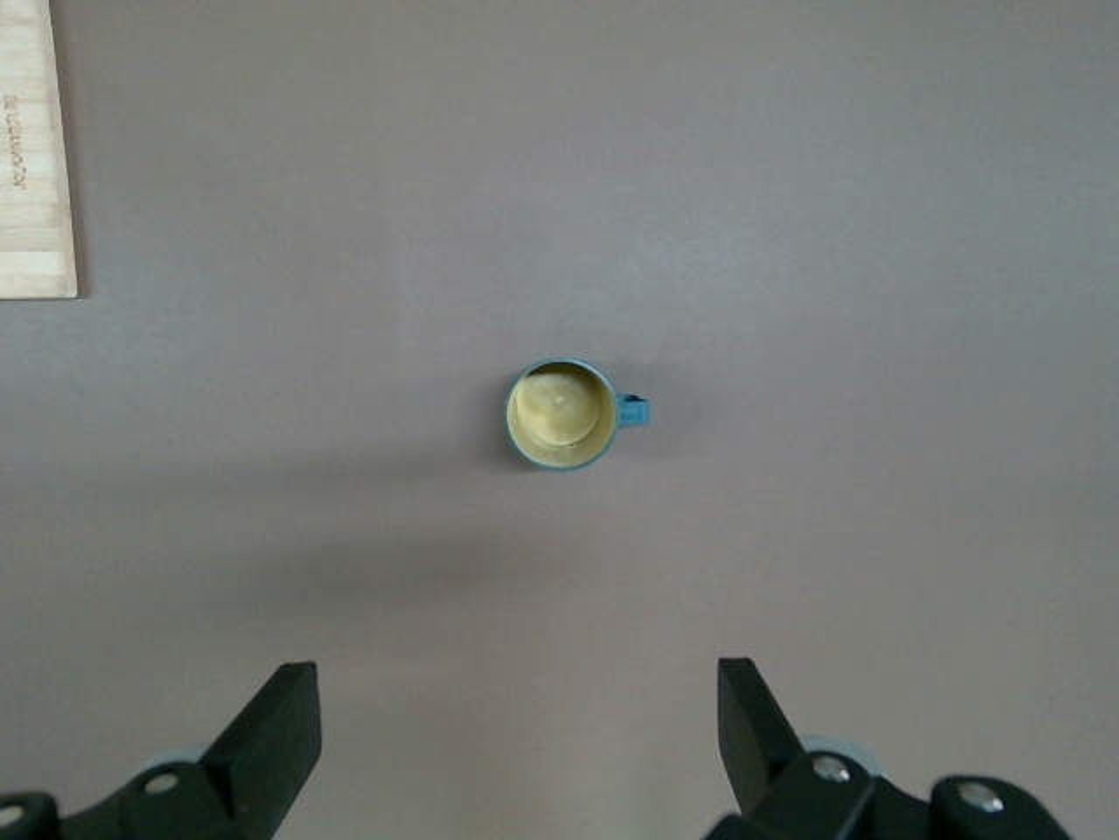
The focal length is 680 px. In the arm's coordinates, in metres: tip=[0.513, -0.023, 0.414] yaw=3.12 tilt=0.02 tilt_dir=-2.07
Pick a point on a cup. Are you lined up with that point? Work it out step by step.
Cup: at (565, 412)
Where the gripper would land: (543, 444)
Gap right in the image ≈ 0.018 m
Gap up in the image ≈ 0.026 m
Image right, in the arm's axes = (cos(yaw), sin(yaw)) = (cos(3.12), sin(3.12)) = (-1.000, 0.022)
Image up, in the arm's axes = (-sin(yaw), cos(yaw)) = (-0.022, -1.000)
Move = gap right × image right + gap up × image up = 0.018 × (-1.000, 0.022) + 0.026 × (-0.022, -1.000) = (-0.019, -0.026) m
Target = tip + move = (0.513, -0.023) + (-0.019, -0.026) = (0.494, -0.049) m
Length of the move = √((-0.019)² + (-0.026)²) = 0.032 m
Lined up (within 0.02 m)? 0.032 ≥ 0.02, so no
